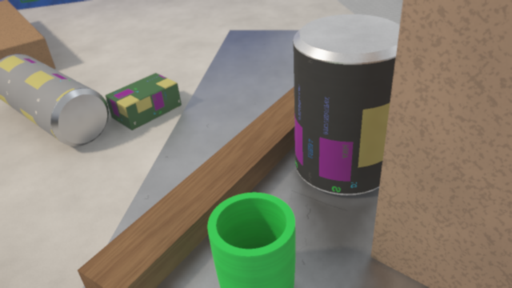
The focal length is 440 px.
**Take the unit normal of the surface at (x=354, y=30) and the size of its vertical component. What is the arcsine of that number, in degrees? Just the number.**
90

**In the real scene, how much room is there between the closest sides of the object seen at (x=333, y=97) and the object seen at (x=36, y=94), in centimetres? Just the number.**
17.5

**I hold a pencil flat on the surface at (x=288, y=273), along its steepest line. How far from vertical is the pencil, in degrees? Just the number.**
2

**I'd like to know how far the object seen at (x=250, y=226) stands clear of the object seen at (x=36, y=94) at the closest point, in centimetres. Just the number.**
19.4

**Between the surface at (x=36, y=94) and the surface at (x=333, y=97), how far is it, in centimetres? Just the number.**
26.2

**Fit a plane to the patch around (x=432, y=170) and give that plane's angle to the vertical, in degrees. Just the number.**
0

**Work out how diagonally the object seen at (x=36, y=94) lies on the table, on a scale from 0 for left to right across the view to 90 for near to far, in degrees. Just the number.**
42

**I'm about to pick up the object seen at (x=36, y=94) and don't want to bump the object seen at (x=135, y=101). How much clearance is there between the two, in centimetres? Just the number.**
0.9

